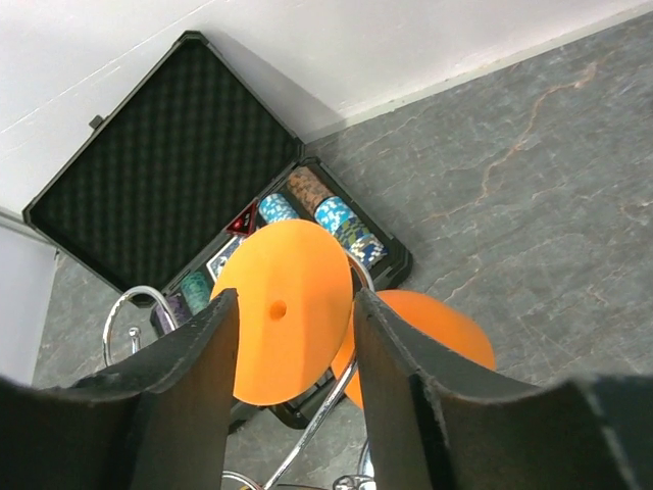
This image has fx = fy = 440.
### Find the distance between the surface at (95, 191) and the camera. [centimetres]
Roughly 56.0 cm from the viewpoint.

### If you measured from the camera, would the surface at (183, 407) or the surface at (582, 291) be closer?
It's the surface at (183, 407).

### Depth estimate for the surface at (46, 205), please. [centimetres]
54.9 cm or so.

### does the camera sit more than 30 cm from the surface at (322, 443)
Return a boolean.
True

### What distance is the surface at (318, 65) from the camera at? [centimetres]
The camera is 59.4 cm from the surface at (318, 65).

